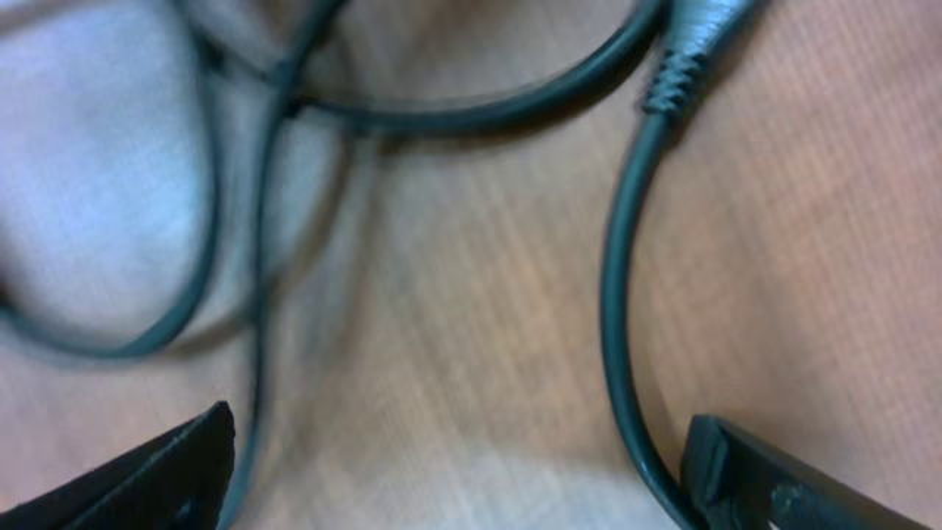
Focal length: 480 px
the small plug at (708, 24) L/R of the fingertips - right
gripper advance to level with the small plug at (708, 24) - 3 centimeters
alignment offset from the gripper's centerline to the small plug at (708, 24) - 5 centimeters right and 8 centimeters up
